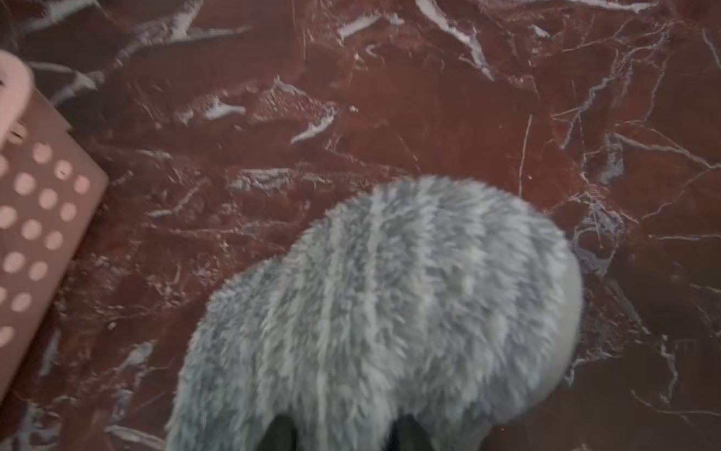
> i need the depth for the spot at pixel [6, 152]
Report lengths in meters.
About 0.151 meters.
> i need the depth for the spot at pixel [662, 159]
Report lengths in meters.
About 0.265 meters.
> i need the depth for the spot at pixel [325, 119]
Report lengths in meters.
About 0.249 meters.
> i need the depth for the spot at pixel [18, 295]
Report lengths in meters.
About 0.175 meters.
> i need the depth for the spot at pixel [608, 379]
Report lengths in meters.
About 0.221 meters.
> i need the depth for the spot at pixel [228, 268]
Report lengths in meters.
About 0.216 meters.
